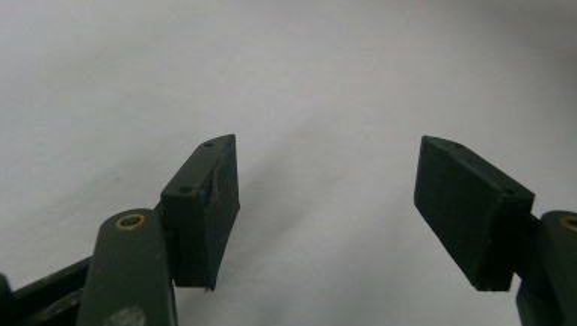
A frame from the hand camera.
The estimated depth of point 447,168 from the camera is 87 mm.
Looking through the camera, point 172,150 is about 134 mm away.
In this image, the depth of point 401,135 is roughly 161 mm.
The camera sees point 482,24 at a depth of 204 mm.
Relative to the camera, point 411,94 sits at a depth of 171 mm.
The scene depth at point 562,159 is 181 mm.
The camera sees point 530,145 at a depth of 179 mm.
distance from point 401,135 to point 530,145 is roughly 82 mm
